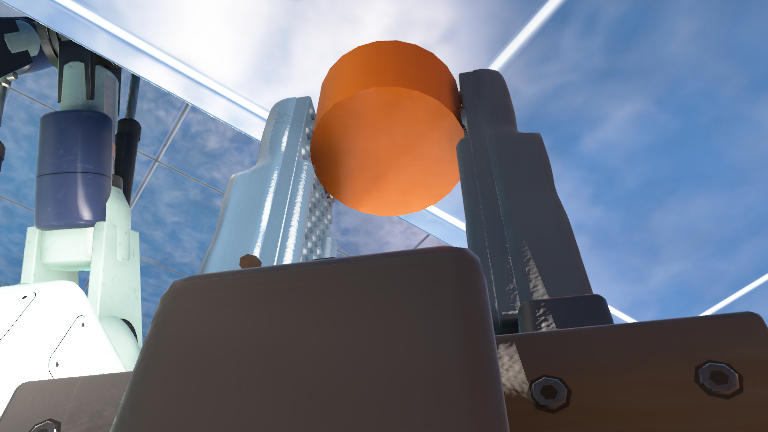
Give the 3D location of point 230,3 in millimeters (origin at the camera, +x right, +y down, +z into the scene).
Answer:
(-58, -81, 231)

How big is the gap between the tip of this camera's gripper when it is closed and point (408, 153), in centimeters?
2.0

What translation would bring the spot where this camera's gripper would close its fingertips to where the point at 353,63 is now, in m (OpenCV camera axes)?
(-0.009, -0.013, -0.017)

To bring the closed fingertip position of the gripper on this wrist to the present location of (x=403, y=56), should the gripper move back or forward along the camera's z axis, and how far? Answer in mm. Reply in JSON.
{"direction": "back", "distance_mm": 18}

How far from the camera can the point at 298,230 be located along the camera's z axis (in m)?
0.114

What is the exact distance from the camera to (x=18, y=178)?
1.333 meters

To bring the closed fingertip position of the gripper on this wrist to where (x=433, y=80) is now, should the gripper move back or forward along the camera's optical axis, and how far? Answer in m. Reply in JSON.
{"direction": "back", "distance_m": 0.021}

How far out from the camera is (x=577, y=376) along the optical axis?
0.224 feet

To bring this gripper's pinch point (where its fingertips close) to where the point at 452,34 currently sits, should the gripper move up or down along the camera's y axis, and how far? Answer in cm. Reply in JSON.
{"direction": "up", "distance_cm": 4.9}

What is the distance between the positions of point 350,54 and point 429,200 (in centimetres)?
4.0

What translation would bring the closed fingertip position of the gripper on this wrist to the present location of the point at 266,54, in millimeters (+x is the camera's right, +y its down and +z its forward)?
(-49, -43, 88)

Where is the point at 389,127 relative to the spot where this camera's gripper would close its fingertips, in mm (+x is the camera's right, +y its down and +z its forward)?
(-1, 2, -22)

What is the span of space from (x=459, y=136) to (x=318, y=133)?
0.031 m

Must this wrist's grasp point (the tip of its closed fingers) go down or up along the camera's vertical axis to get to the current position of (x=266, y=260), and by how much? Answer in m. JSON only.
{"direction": "down", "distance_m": 0.030}

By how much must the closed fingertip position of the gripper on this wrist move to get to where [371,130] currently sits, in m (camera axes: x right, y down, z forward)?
(-0.005, 0.003, -0.022)

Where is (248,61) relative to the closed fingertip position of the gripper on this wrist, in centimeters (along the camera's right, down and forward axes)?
(-5.7, -4.1, 9.0)

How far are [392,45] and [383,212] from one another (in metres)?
0.040

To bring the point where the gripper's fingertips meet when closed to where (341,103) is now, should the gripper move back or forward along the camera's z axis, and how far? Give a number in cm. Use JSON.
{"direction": "back", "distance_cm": 2.6}

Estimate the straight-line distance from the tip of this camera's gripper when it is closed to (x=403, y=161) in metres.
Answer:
0.019

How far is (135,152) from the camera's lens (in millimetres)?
734
